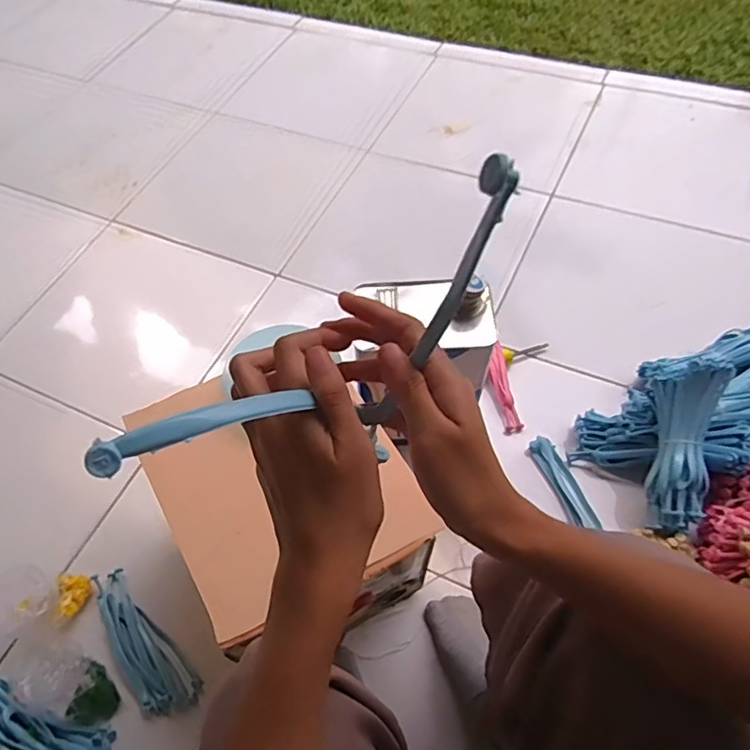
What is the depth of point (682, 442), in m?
0.689
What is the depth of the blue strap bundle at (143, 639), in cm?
73.6
